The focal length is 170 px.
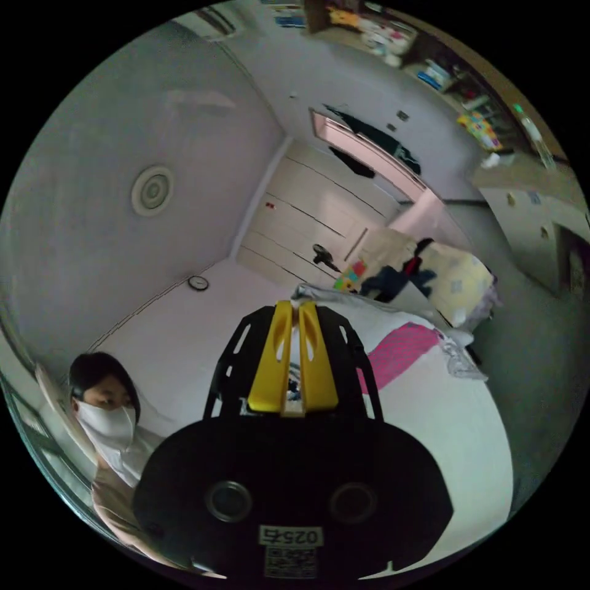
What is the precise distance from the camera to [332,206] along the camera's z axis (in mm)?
2875

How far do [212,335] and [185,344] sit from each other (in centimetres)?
41.8

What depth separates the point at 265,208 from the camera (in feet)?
10.179

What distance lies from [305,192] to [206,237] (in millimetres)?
1933

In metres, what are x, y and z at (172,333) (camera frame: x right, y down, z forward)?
(-1.593, 0.410, 1.860)

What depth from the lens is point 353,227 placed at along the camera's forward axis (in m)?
3.028

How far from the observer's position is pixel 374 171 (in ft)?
6.564

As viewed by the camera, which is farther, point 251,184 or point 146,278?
point 251,184

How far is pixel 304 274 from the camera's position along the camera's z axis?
3.766 meters

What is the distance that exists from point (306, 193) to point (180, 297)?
9.292 ft

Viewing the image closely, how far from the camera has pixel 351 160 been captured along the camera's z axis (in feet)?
6.743

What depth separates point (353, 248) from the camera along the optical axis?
3250 mm

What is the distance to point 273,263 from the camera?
12.249ft

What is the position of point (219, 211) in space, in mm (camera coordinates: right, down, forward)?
(-1205, -1416, 2331)

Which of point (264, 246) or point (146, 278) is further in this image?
point (264, 246)

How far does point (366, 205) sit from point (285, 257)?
1954 mm

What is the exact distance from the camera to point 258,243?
11.571 feet

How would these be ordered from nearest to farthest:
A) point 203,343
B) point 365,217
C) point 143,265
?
point 143,265 → point 203,343 → point 365,217

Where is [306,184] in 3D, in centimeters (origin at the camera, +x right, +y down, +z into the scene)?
(21.1, -215.8, 271.7)

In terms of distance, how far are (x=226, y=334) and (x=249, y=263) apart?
200.5 cm

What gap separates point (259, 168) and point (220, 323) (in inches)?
106.92

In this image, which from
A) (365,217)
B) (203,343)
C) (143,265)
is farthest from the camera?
(365,217)
